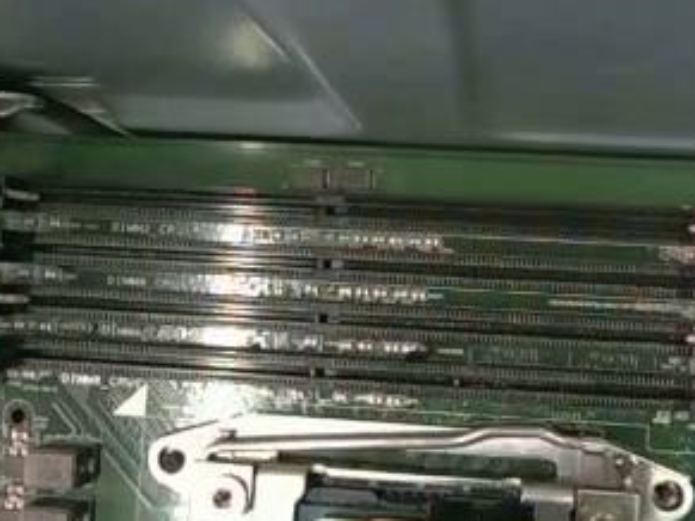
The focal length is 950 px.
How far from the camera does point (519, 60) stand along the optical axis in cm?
11.7

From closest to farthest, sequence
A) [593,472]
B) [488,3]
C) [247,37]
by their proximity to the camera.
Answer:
[488,3], [247,37], [593,472]

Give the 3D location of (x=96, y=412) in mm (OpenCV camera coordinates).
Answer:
(-48, 29, 192)

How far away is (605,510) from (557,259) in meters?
0.05

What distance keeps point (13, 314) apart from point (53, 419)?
2.2 cm

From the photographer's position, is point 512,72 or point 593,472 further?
point 593,472

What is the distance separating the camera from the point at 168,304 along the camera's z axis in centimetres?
18.9

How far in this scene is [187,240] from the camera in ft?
0.62

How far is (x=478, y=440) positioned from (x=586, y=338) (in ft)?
0.09

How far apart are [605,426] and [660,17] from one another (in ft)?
0.33

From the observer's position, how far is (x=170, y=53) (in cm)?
13.1

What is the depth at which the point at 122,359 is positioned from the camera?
191mm

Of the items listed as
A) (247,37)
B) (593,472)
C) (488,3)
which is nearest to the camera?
(488,3)

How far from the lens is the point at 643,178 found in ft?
0.57

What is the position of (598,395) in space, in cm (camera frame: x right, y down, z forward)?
(4.7, 2.5, 17.6)

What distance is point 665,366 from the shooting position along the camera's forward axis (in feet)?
0.57

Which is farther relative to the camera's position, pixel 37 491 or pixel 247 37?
pixel 37 491

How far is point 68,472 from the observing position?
0.18 metres

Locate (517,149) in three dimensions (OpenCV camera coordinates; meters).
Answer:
(0.032, -0.021, 0.179)

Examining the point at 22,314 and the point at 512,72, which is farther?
the point at 22,314

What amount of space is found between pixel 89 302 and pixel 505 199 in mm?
83

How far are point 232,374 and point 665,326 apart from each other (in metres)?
0.08

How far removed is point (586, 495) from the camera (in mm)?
172
